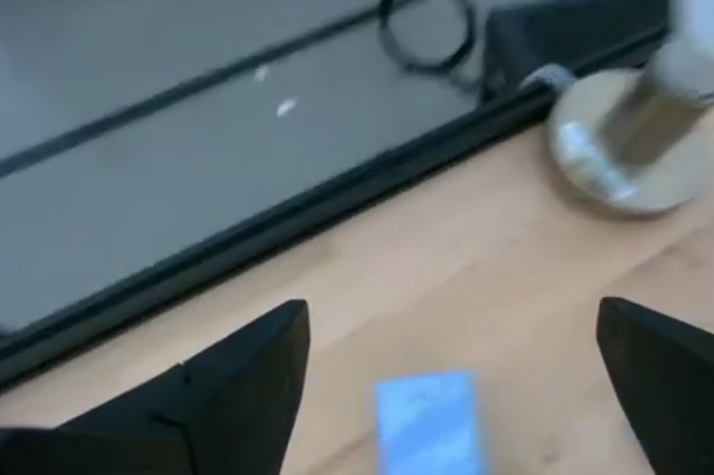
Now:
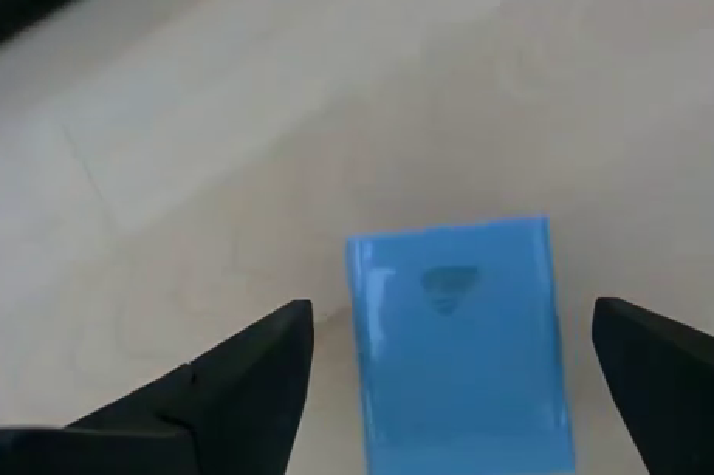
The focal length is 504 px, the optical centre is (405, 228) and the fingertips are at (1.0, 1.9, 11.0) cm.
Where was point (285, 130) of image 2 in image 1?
[341, 336]
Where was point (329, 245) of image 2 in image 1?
[362, 395]
